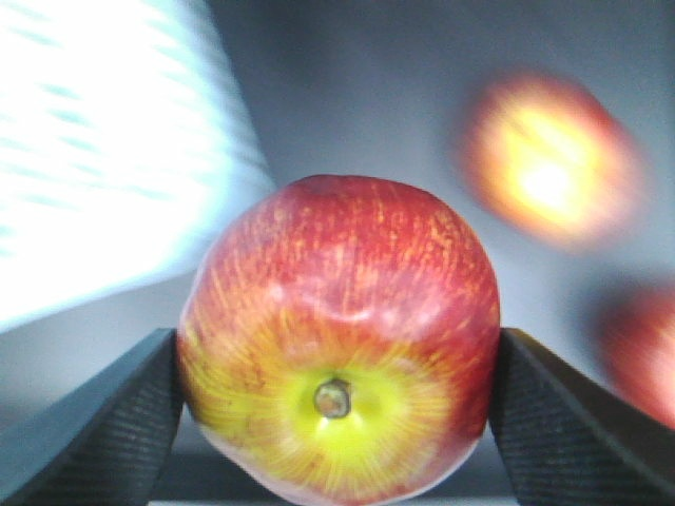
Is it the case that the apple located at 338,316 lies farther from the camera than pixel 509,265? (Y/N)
N
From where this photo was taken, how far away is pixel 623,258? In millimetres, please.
Around 319 millimetres
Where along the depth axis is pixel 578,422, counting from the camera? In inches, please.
Around 3.2 inches
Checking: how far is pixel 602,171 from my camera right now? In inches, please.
Around 9.7 inches
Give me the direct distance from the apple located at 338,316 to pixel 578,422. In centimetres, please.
Around 4.1 centimetres
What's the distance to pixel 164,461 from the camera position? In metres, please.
Around 0.109 metres
